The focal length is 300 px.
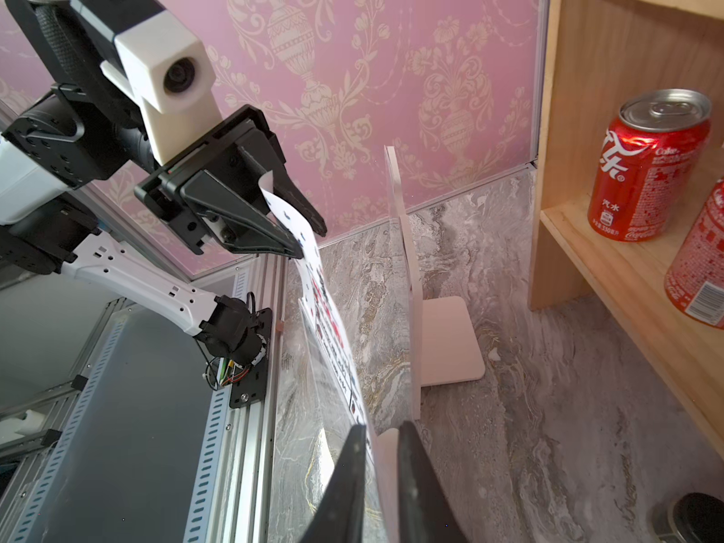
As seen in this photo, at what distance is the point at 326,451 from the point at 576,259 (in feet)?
1.420

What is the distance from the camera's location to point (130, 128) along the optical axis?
242mm

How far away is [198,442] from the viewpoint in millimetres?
582

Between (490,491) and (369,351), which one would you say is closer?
(490,491)

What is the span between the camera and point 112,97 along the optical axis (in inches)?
8.70

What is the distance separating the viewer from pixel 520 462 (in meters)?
0.392

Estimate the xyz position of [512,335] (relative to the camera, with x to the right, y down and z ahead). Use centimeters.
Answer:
(24.8, 9.7, 49.0)

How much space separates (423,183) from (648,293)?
23.11 inches

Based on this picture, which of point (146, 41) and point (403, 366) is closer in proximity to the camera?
point (146, 41)

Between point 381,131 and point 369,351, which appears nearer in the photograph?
point 369,351

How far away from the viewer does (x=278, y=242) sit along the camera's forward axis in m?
0.204

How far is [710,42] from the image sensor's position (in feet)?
0.791

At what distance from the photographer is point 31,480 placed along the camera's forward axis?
0.670 m

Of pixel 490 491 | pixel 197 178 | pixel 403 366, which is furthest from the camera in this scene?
pixel 403 366

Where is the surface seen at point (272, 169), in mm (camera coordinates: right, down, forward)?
(-61, -67, 215)

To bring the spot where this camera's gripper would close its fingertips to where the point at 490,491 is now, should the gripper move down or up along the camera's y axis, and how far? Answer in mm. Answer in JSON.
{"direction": "down", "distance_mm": 214}

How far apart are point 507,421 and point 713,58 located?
42.5 centimetres

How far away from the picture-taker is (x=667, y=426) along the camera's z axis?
358mm

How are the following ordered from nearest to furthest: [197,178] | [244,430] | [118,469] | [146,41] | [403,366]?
[146,41]
[197,178]
[403,366]
[244,430]
[118,469]

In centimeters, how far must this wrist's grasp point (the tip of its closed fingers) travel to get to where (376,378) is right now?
45.2

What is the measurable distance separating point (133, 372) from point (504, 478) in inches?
32.02

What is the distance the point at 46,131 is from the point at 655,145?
46.8 centimetres

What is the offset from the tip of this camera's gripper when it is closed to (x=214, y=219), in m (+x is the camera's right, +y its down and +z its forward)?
(-0.108, -0.083, 0.121)

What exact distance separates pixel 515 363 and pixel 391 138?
1.681 feet

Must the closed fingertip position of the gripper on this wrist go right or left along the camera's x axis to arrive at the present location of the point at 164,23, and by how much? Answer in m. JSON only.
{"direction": "left", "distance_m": 0.102}

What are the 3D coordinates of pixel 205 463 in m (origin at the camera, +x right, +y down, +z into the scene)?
(-0.271, 0.311, 0.553)

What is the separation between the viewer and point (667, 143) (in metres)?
0.211
